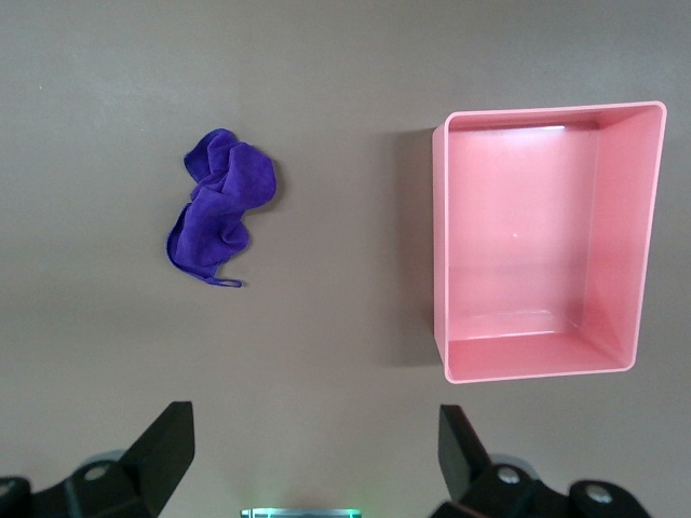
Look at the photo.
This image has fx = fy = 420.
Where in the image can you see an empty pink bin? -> (438, 248)
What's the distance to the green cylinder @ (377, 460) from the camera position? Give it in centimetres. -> I don't see the green cylinder anywhere in the frame.
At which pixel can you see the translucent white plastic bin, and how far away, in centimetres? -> I don't see a translucent white plastic bin.
